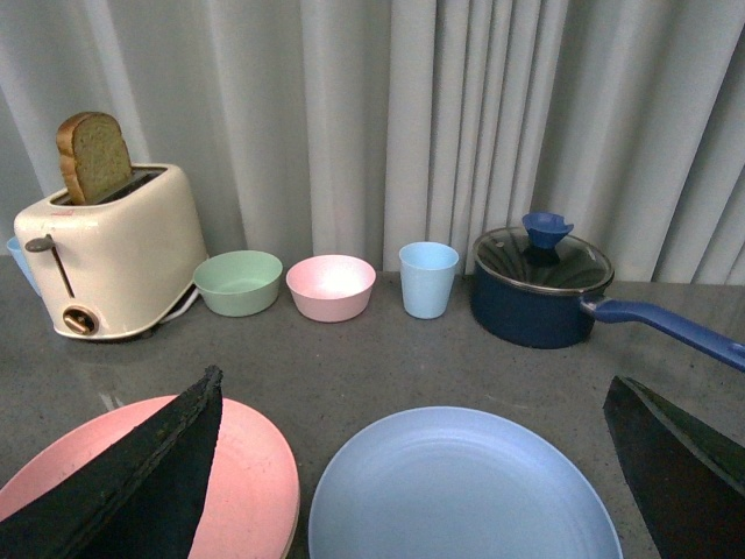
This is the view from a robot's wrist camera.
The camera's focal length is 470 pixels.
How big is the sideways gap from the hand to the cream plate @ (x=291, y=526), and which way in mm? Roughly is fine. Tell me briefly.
Approximately 67 mm left.
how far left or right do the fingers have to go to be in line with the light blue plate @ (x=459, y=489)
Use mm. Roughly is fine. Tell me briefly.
64 mm right, approximately.
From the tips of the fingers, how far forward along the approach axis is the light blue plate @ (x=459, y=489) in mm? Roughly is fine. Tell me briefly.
174 mm more.
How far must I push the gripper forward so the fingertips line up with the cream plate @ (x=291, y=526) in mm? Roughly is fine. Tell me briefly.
125 mm.
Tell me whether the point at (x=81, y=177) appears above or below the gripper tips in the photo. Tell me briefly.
The point at (x=81, y=177) appears above the gripper tips in the photo.
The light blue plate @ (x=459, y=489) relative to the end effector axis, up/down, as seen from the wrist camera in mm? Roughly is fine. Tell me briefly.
A correction of 273 mm down.
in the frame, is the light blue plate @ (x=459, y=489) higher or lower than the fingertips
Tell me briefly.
In the frame, the light blue plate @ (x=459, y=489) appears lower than the fingertips.
